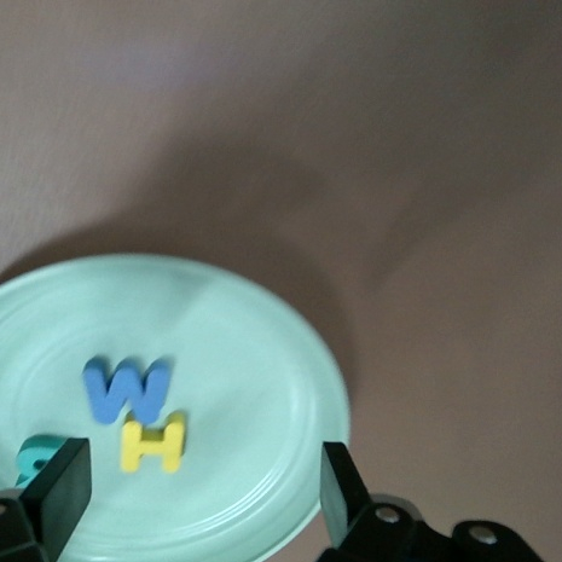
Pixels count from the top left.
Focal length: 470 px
Prompt: the move, not forward, that aims the claw at the mint green plate at [244, 351]?
A. 1.4 centimetres to the right / 3.0 centimetres up B. 1.4 centimetres to the right / 3.0 centimetres down
Response: A

Prompt: the move, not forward, that aims the claw at the blue W-shaped letter at [126, 387]?
A. 4.0 centimetres to the right / 1.5 centimetres up B. 4.0 centimetres to the left / 1.5 centimetres up
Response: B

Prompt: In the approach direction, what's the distance between the fingertips and the blue W-shaped letter at [126, 387]?
A. 5.4 centimetres B. 14.3 centimetres C. 8.8 centimetres D. 23.2 centimetres
Response: A

Prompt: How far is the mint green plate at [244, 351] beyond where the jaws currently end, along the gripper axis?
A. 13.2 centimetres B. 28.1 centimetres C. 6.2 centimetres D. 2.9 centimetres
Response: C

